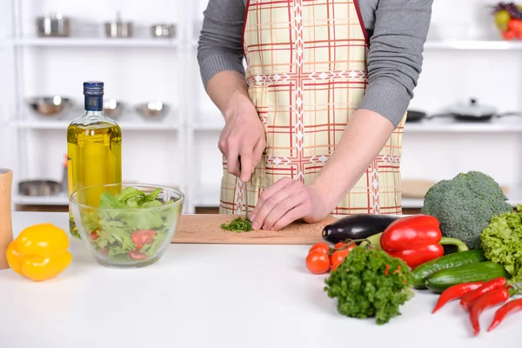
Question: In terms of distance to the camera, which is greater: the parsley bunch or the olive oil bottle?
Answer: olive oil bottle

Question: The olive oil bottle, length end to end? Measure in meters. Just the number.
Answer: 0.3

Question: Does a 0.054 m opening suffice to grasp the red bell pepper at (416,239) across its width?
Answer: Nope.

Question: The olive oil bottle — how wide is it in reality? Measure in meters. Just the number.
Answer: 0.1

